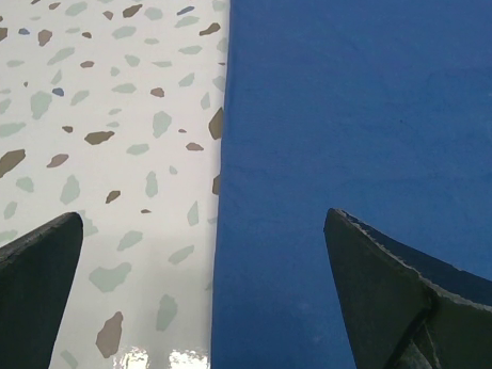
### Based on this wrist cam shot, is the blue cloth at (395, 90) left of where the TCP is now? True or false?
false

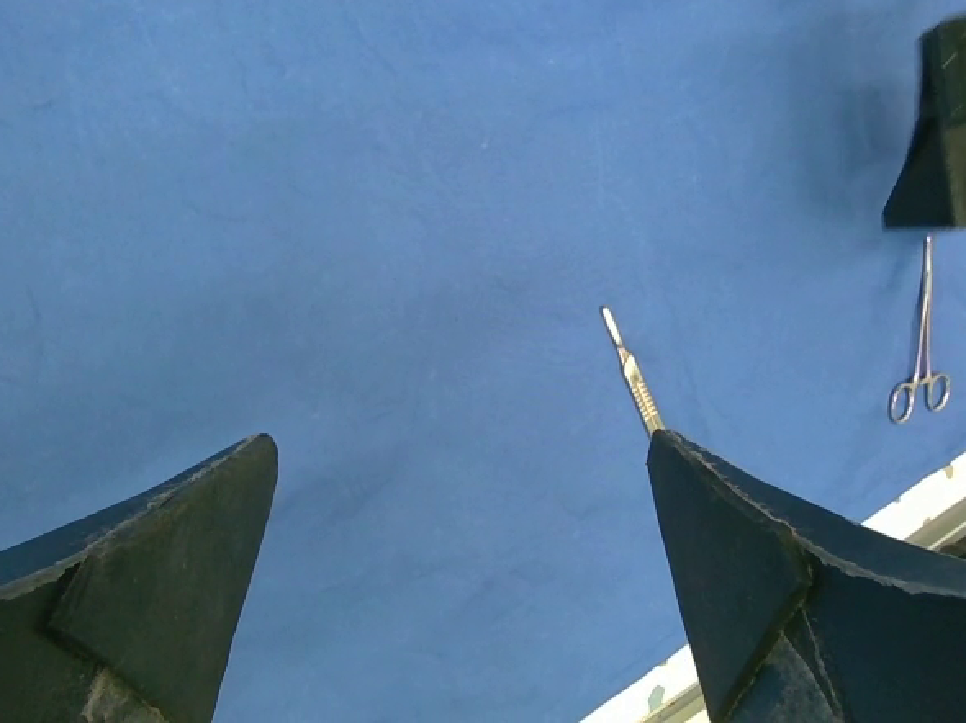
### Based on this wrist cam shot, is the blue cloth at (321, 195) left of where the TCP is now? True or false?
true

